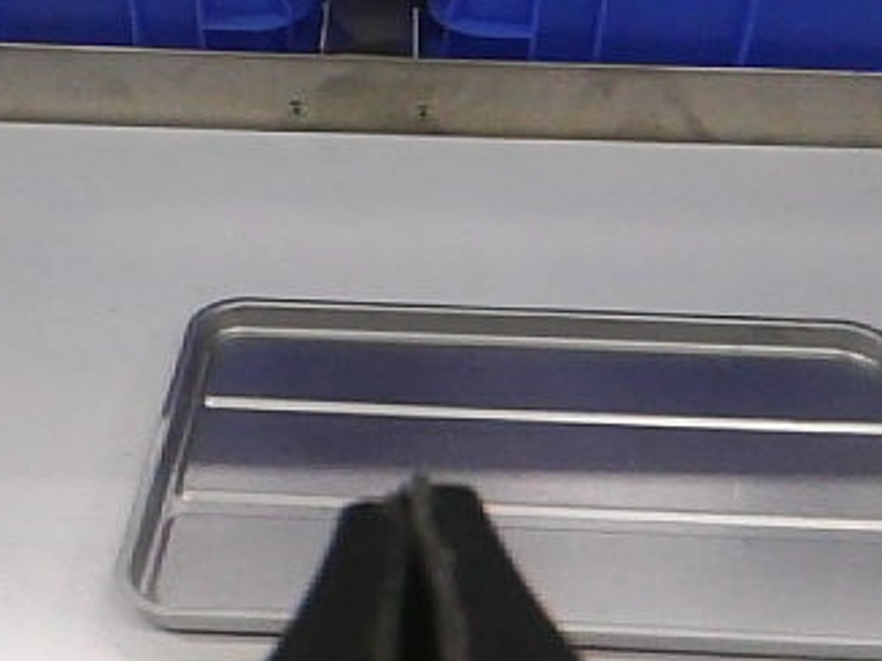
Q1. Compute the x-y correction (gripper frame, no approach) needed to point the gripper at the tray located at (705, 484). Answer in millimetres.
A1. Right: 88 millimetres, down: 136 millimetres

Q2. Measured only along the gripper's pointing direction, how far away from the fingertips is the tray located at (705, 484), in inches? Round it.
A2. About 10 inches

